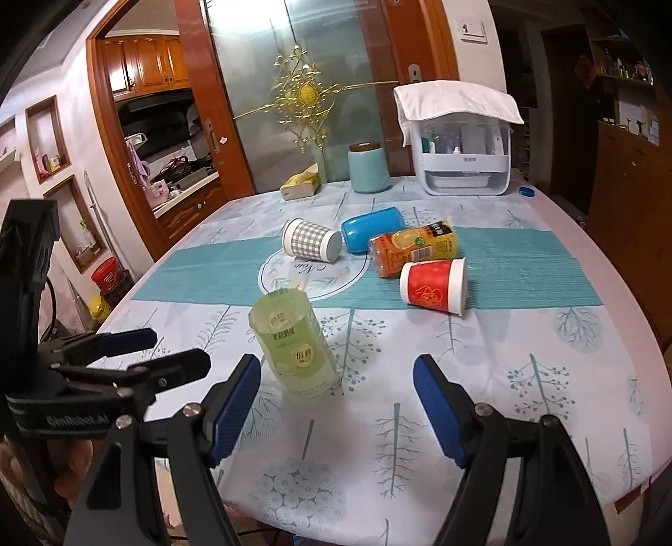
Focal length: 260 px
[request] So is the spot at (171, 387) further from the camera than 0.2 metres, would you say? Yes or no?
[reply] No.
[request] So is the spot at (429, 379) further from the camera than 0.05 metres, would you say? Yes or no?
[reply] Yes.
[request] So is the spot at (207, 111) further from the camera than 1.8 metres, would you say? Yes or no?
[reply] No.
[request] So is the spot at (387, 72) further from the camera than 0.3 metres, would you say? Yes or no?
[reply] Yes.
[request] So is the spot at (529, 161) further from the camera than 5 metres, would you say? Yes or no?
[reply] No.
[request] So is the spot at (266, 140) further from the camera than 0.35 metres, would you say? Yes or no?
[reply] Yes.
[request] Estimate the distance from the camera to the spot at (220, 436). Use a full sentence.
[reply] The distance from the camera to the spot at (220, 436) is 0.069 metres.
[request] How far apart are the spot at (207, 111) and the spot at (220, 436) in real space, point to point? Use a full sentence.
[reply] distance from the spot at (207, 111) to the spot at (220, 436) is roughly 1.085 metres
